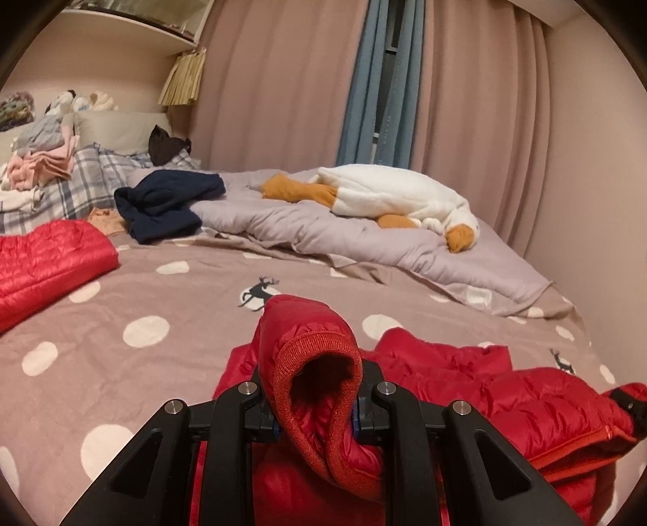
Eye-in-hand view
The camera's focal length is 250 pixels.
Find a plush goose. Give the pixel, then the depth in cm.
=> x=396, y=194, 67.4 cm
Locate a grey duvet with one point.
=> x=324, y=231
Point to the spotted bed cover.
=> x=182, y=332
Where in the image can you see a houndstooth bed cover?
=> not in this picture
